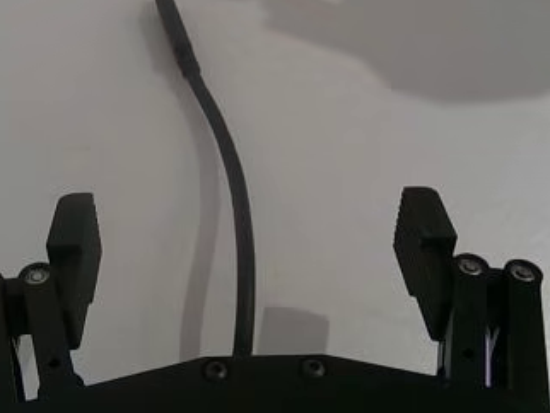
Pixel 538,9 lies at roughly 26.2 centimetres from the camera.
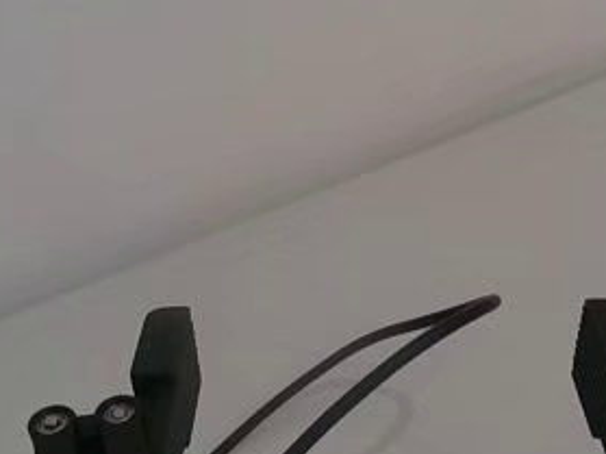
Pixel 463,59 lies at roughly 52.6 centimetres from the camera.
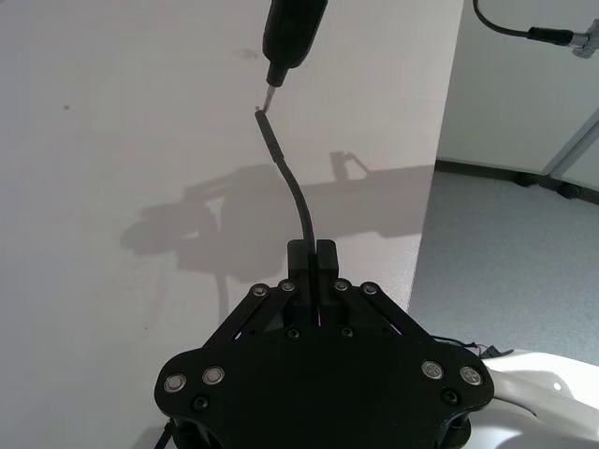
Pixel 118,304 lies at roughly 24.7 centimetres from the camera.
